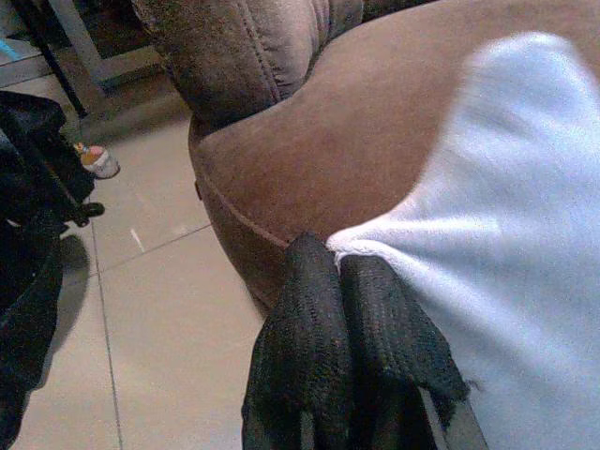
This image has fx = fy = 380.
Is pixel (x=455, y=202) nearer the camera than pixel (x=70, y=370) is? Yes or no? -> Yes
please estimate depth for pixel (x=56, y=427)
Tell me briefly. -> About 585 millimetres from the camera.
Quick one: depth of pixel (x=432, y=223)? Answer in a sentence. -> I'd estimate 90 millimetres.
